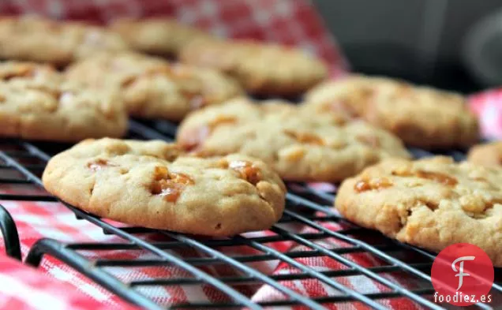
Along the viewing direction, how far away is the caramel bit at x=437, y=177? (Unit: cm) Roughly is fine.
Maybe 32 centimeters.

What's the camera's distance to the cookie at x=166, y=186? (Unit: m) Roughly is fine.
Its depth is about 0.29 meters.

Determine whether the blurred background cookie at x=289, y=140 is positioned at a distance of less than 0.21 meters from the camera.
Nope

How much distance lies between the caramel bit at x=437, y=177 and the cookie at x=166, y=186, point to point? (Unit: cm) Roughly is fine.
Close to 9 centimeters.

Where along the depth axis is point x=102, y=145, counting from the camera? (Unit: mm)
It's 312 millimeters away.

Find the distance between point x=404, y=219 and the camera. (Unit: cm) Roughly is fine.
The camera is 30 centimeters from point x=404, y=219.

